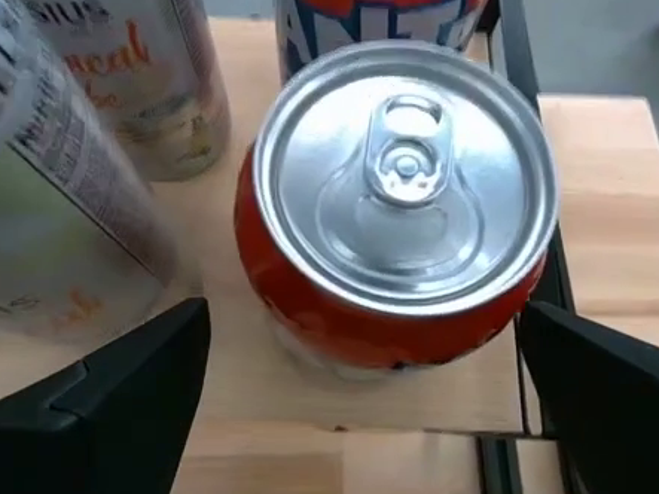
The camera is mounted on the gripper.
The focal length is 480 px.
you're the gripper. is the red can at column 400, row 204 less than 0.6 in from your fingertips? No
